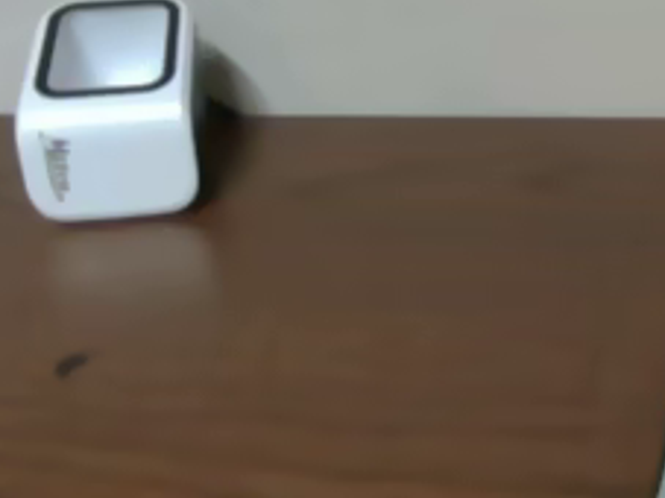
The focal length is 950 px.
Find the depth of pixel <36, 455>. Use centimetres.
about 37.7 cm

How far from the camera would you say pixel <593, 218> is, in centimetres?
about 48.7 cm

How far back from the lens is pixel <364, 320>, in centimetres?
about 42.9 cm

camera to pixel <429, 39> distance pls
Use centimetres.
about 59.2 cm

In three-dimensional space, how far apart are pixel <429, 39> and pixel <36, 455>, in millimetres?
about 344 mm

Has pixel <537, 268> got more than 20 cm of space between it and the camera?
yes

